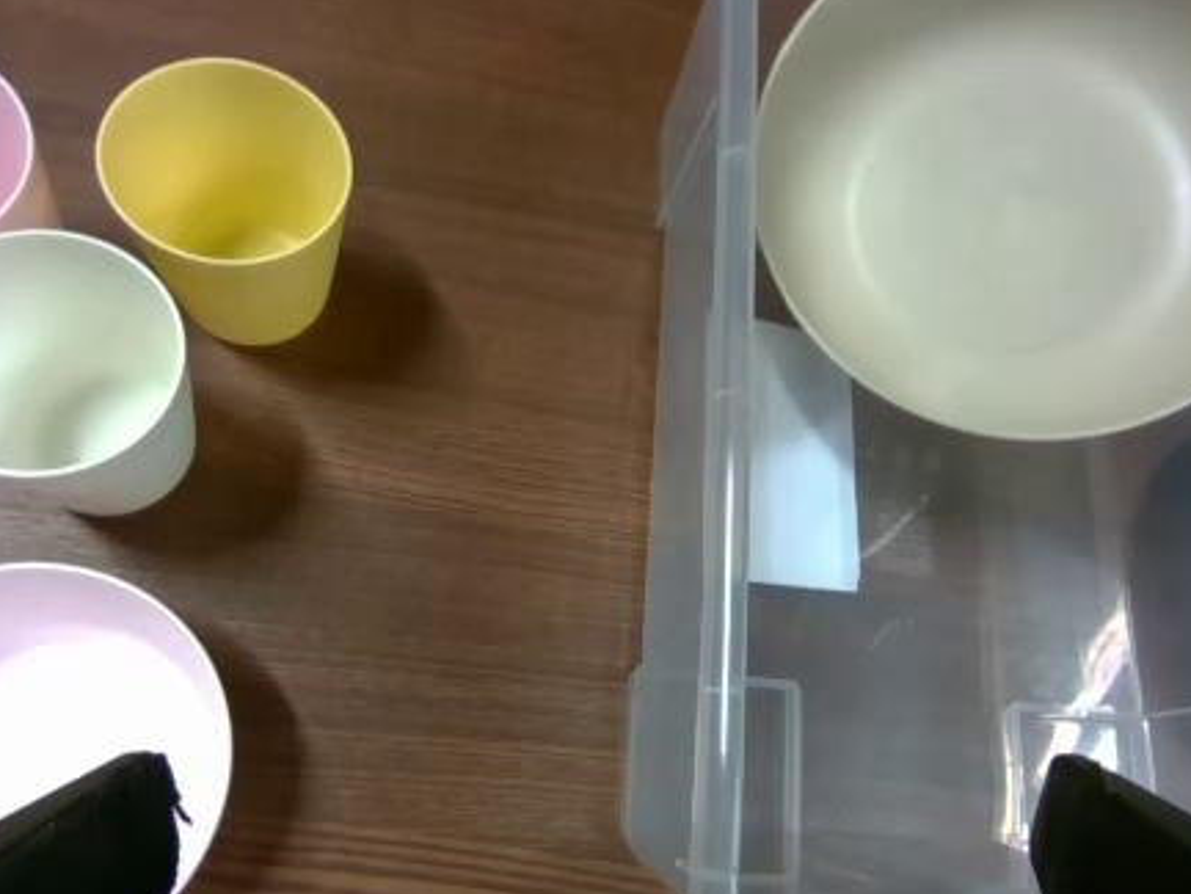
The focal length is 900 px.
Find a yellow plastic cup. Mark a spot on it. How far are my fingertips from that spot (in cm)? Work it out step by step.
Where the fingertips would meet: at (602, 799), depth ≈ 9.5 cm
Yellow plastic cup: at (219, 144), depth ≈ 31.9 cm
Forward = object depth - fingertip depth = 31.9 - 9.5 = 22.4 cm
Right of the fingertips ≈ -14.0 cm
Down from the fingertips ≈ -15.5 cm
Straight-line distance = √(forward² + right² + down²) = √(22.4² + (-14.0)² + (-15.5)²) = 30.6 cm
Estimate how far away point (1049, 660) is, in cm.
40.0
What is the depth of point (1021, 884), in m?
0.365
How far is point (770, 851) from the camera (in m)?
0.344
